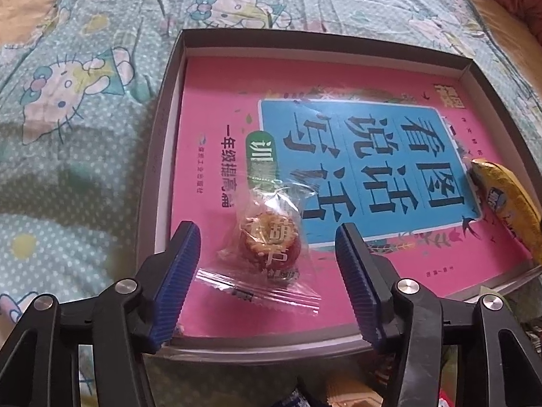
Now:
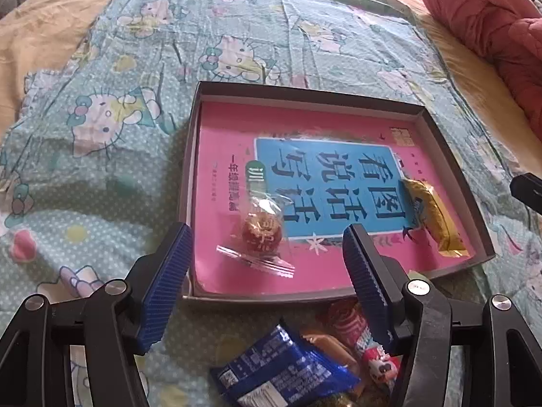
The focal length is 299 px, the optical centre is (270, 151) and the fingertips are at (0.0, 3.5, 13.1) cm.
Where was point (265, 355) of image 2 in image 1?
out of view
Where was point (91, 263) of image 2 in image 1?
[37, 289]
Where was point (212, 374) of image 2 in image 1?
out of view
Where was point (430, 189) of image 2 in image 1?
[489, 164]
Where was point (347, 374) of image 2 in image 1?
out of view
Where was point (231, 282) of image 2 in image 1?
[225, 322]
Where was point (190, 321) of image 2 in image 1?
[167, 375]
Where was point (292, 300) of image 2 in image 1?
[316, 348]
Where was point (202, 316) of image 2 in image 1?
[184, 367]
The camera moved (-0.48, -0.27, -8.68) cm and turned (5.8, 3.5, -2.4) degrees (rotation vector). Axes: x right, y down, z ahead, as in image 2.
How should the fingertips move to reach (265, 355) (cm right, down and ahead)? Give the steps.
Same point in image 1: out of view, so can't triangulate
Estimated depth ≈ 15.9 cm
Right of the camera ≈ -0.3 cm
Down from the camera ≈ 13.1 cm
From the fingertips = (right, down, depth) - fingertips = (-0.3, 13.1, 15.9) - (0.0, 3.5, 13.1) = (-0.3, 9.6, 2.8) cm
Is that point where the fingertips would close? no
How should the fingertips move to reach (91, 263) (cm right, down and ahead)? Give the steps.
Same point in image 1: (37, 289)
Lens distortion: too large to triangulate
Estimated depth ≈ 18.7 cm
Right of the camera ≈ -13.7 cm
Down from the camera ≈ 8.6 cm
From the fingertips = (right, down, depth) - fingertips = (-13.7, 8.6, 18.7) - (0.0, 3.5, 13.1) = (-13.7, 5.1, 5.6) cm
Is that point where the fingertips would close? no
